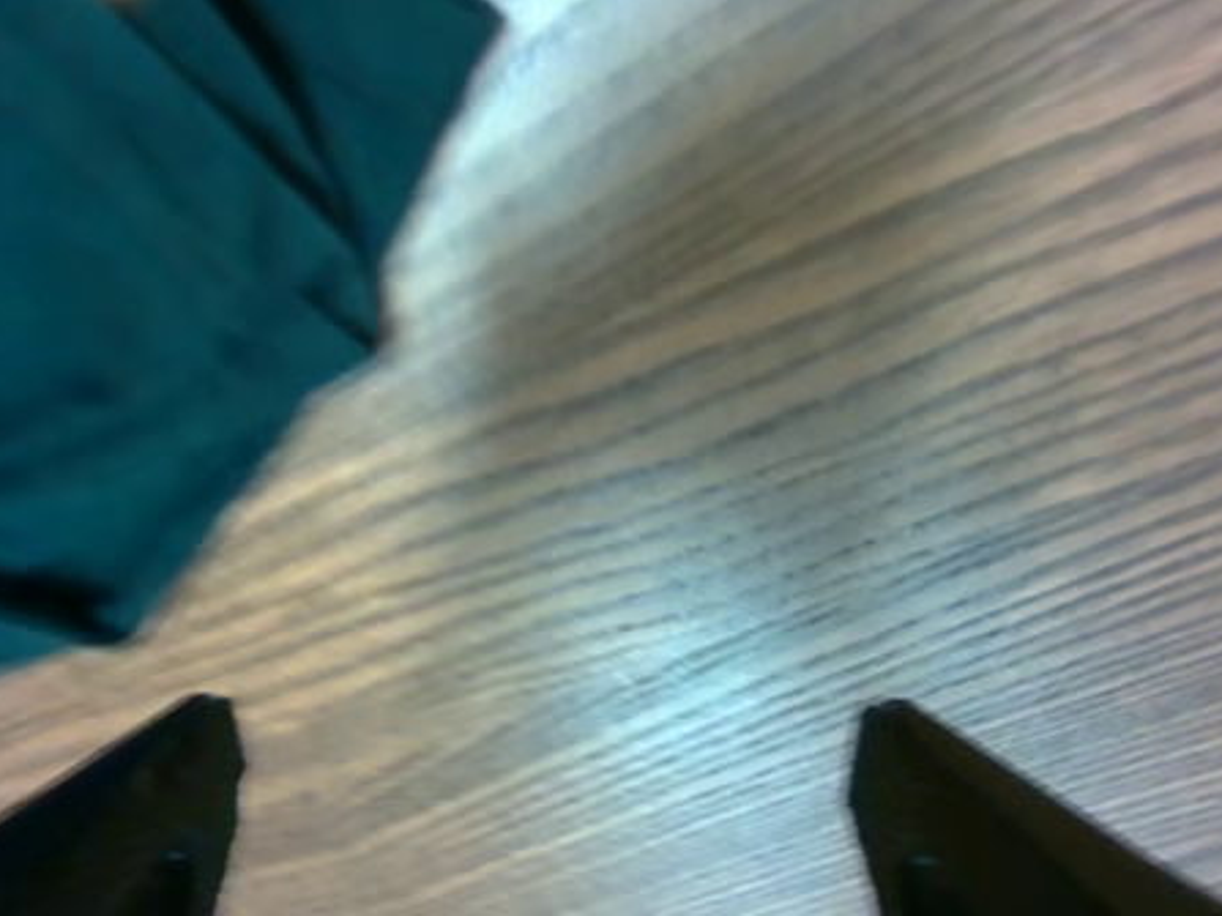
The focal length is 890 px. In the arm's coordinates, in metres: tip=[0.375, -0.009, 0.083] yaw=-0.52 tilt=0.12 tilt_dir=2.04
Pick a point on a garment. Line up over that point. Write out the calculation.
Garment: at (45, 195)
Where the gripper would land: (592, 438)
Error right in the image ≈ -0.107 m
Error up in the image ≈ 0.046 m
Image right, in the arm's axes = (cos(yaw), sin(yaw)) = (cos(-0.52), sin(-0.52)) = (0.868, -0.497)
Image up, in the arm's axes = (-sin(yaw), cos(yaw)) = (0.497, 0.868)
Move = error right * image right + error up * image up = -0.107 * (0.868, -0.497) + 0.046 * (0.497, 0.868) = (-0.070, 0.093) m
New position = tip + move = (0.375, -0.009) + (-0.070, 0.093) = (0.305, 0.084) m
Length of the move = sqrt((-0.070)^2 + 0.093^2) = 0.116 m
Lined up already (within 0.02 m)? 0.116 >= 0.02, so no
